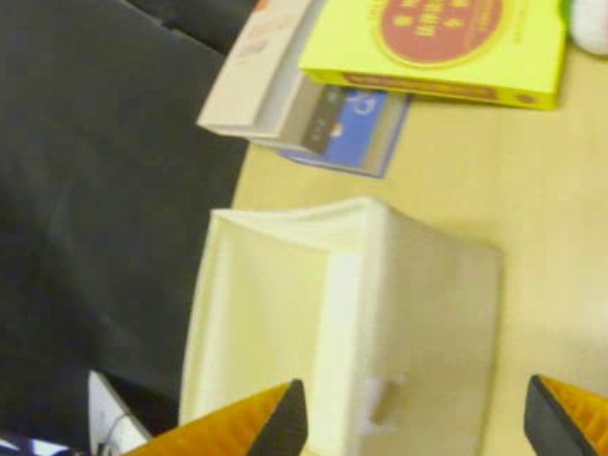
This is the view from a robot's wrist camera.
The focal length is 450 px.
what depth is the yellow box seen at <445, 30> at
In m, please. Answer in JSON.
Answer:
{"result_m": 0.364}
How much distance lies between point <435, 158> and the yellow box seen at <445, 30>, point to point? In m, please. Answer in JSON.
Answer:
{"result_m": 0.147}
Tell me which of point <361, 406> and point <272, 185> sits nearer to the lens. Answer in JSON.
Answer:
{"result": "point <361, 406>"}
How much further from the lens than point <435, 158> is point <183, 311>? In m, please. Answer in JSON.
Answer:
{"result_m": 0.626}
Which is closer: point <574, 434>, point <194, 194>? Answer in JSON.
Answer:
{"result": "point <574, 434>"}
